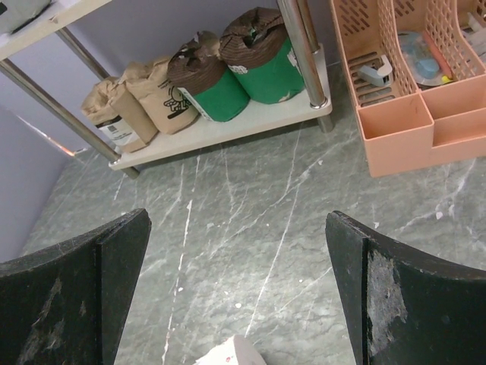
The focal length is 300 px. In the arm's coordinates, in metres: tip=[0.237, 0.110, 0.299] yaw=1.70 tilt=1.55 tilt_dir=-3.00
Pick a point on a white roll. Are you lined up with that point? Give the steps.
White roll: at (231, 351)
Going straight down, the gripper lands at: (349, 329)
Error right in the image: about -0.108 m
Error up in the image: about -0.029 m
Image right, in the arm's axes = (cos(yaw), sin(yaw)) = (cos(1.70), sin(1.70)) = (-0.129, 0.992)
Image up, in the arm's axes = (-sin(yaw), cos(yaw)) = (-0.992, -0.129)
Move = error right * image right + error up * image up = -0.108 * (-0.129, 0.992) + (-0.029) * (-0.992, -0.129) = (0.043, -0.103) m
Goal = tip + move = (0.237, 0.110) + (0.043, -0.103) = (0.280, 0.007) m
Length of the move = sqrt(0.043^2 + (-0.103)^2) = 0.112 m
Lined up (within 0.02 m)? 0.112 >= 0.02, so no
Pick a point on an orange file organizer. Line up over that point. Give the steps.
Orange file organizer: at (402, 122)
Going straight down, the gripper lands at: (349, 329)
Error right in the image: about 0.138 m
Error up in the image: about 0.257 m
Image right, in the arm's axes = (cos(yaw), sin(yaw)) = (cos(1.70), sin(1.70)) = (-0.129, 0.992)
Image up, in the arm's axes = (-sin(yaw), cos(yaw)) = (-0.992, -0.129)
Move = error right * image right + error up * image up = 0.138 * (-0.129, 0.992) + 0.257 * (-0.992, -0.129) = (-0.273, 0.104) m
Goal = tip + move = (0.237, 0.110) + (-0.273, 0.104) = (-0.036, 0.214) m
Length of the move = sqrt((-0.273)^2 + 0.104^2) = 0.292 m
Lined up already (within 0.02 m)? 0.292 >= 0.02, so no
